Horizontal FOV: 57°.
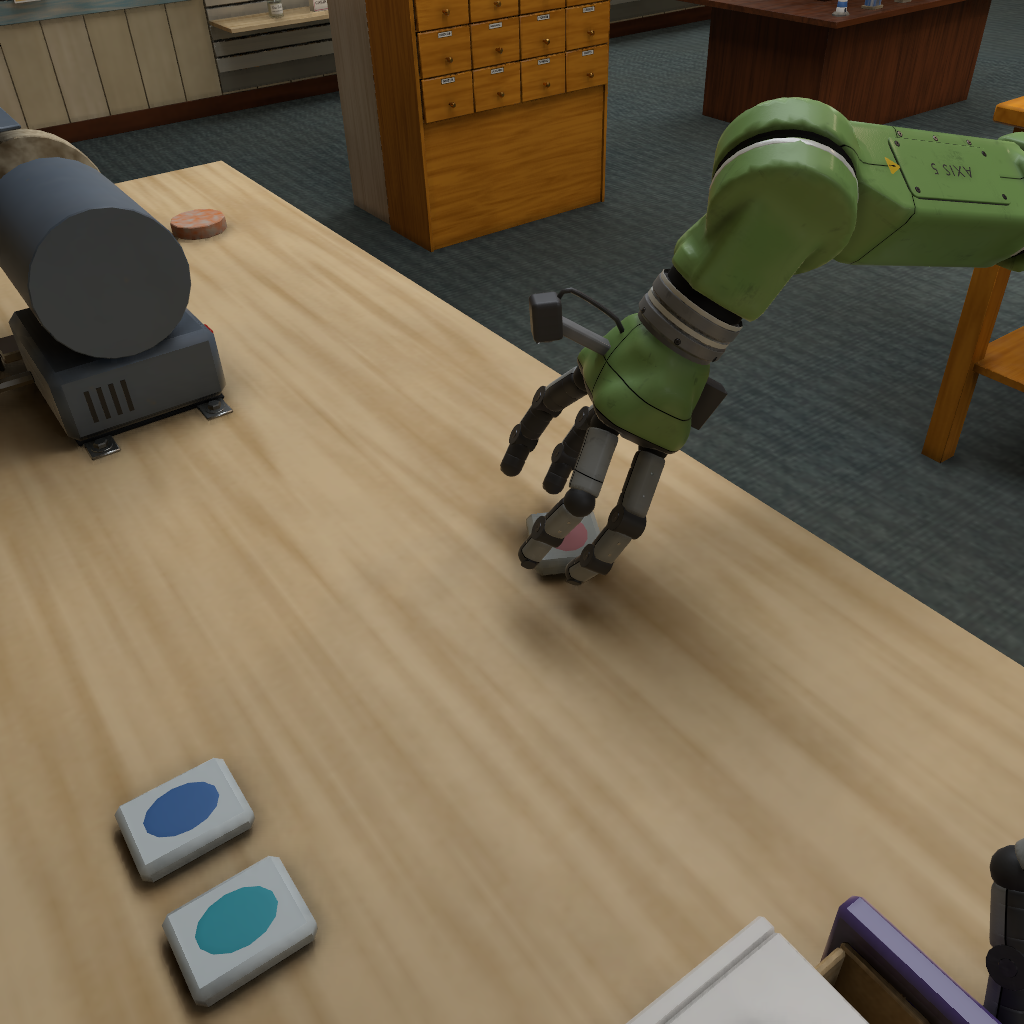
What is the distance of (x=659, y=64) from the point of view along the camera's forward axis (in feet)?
18.507

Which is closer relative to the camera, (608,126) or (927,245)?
(927,245)

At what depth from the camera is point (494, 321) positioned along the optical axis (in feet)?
9.732

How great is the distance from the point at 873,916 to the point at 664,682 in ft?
0.702

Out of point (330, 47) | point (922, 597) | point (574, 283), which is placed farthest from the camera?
point (330, 47)

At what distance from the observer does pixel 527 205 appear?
3.592 m

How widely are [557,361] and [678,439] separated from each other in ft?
7.267

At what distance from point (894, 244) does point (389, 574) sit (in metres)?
0.386

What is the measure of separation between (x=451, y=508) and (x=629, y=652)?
0.195m

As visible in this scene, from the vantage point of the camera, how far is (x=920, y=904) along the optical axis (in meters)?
0.449

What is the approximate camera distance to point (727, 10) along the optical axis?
14.379 feet

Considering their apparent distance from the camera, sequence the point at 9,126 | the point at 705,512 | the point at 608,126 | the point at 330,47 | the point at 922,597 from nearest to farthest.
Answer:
the point at 705,512 → the point at 9,126 → the point at 922,597 → the point at 608,126 → the point at 330,47

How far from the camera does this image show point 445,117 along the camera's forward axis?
125.22 inches

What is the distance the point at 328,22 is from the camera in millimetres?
5143

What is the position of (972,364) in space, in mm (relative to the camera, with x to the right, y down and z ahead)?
(1045, -335, 2117)

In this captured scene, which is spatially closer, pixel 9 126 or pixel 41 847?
pixel 41 847

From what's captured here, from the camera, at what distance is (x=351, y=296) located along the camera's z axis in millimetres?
1017

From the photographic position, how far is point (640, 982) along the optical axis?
1.390ft

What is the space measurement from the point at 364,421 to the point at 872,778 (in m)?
0.498

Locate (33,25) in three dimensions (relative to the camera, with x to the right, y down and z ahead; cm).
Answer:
(-224.8, -228.5, 438.4)

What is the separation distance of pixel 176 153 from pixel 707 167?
99.22 inches

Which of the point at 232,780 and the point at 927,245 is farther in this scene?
the point at 927,245

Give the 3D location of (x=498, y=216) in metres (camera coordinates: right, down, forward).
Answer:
(-0.051, -1.120, 3.538)
